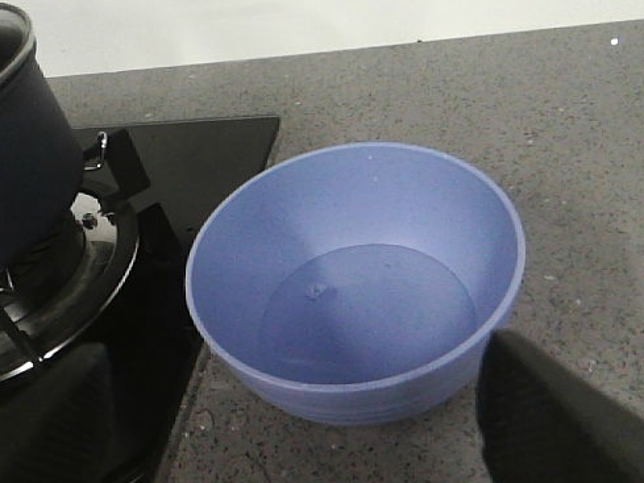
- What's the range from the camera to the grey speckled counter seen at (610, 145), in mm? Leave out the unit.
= 410
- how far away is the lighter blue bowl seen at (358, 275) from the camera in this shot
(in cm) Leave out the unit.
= 35.0
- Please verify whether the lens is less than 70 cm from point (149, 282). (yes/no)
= Yes
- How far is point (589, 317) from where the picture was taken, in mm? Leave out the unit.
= 322
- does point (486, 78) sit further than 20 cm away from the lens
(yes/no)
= Yes
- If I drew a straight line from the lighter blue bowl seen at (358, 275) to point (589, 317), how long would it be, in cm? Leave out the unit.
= 11.5
